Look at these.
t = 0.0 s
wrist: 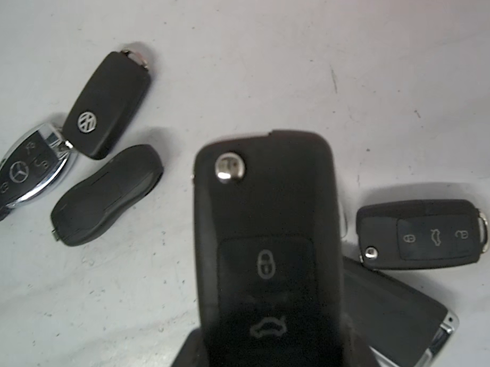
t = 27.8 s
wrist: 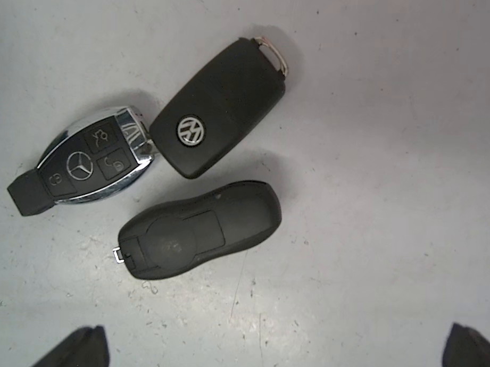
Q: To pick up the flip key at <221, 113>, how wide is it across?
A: 3.9 centimeters
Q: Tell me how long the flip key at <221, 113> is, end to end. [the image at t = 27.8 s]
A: 7.2 centimeters
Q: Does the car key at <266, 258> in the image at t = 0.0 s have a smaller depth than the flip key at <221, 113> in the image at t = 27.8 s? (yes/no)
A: yes
